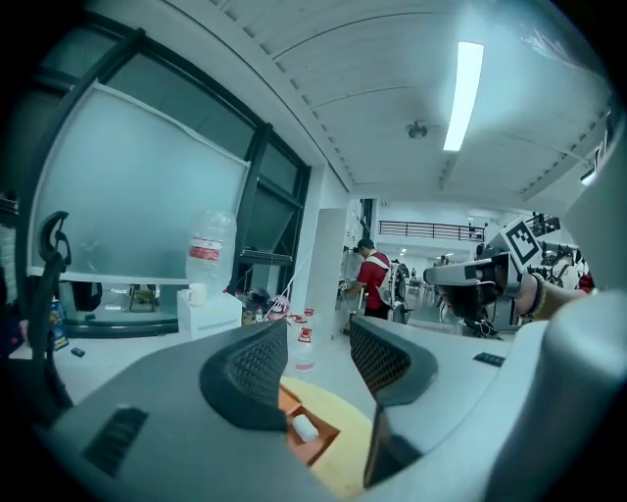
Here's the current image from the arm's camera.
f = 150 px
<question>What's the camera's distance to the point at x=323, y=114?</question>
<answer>I'd estimate 143 cm.</answer>
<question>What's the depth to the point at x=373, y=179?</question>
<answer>It's 273 cm away.</answer>
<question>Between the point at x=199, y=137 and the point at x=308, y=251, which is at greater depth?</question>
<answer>It's the point at x=308, y=251.</answer>
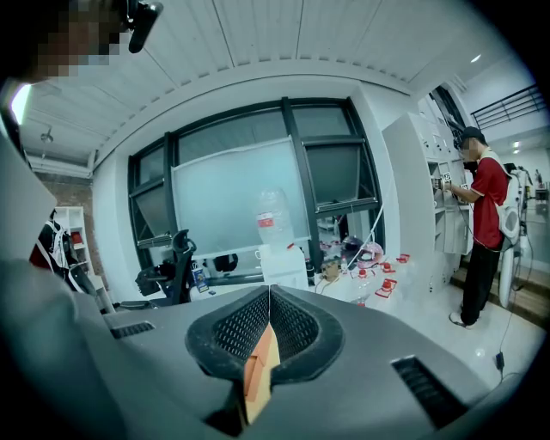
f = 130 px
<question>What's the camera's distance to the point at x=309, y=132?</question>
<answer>I'd estimate 147 cm.</answer>
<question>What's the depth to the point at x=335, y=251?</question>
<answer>It's 180 cm away.</answer>
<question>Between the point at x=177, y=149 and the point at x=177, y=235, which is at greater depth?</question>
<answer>It's the point at x=177, y=149.</answer>
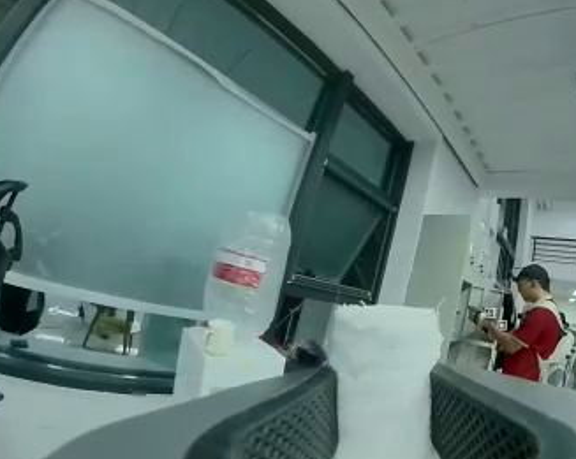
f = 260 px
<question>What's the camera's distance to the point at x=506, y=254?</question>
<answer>I'd estimate 497 cm.</answer>
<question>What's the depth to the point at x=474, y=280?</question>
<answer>It's 162 cm away.</answer>
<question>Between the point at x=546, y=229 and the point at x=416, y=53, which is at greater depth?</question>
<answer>It's the point at x=546, y=229.</answer>
